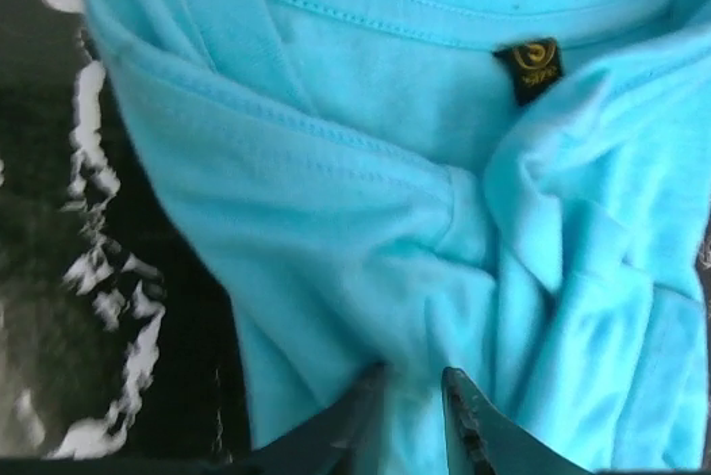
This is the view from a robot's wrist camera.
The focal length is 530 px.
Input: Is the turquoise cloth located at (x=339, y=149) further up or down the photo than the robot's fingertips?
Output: The turquoise cloth located at (x=339, y=149) is further up in the photo.
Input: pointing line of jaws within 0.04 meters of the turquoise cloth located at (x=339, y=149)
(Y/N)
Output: N
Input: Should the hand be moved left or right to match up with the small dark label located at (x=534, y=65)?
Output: It's right for the small dark label located at (x=534, y=65).
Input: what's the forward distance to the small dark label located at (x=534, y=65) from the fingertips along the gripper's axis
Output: 6.7 centimeters along the approach axis.
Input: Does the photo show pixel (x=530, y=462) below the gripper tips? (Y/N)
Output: Y.
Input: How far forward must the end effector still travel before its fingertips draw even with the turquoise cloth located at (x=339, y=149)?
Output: Something like 2.3 centimeters.
